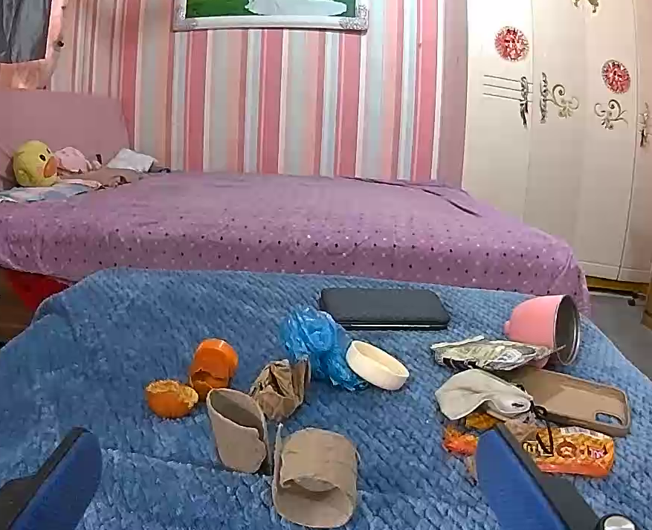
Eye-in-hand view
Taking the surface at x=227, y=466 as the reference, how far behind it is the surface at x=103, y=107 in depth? 94.5 in
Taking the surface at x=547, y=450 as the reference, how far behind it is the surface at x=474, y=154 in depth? 84.3 in
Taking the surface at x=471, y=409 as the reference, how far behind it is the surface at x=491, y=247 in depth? 33.3 in
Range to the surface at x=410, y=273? 46.5 in
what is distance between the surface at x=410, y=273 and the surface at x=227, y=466 37.4 in
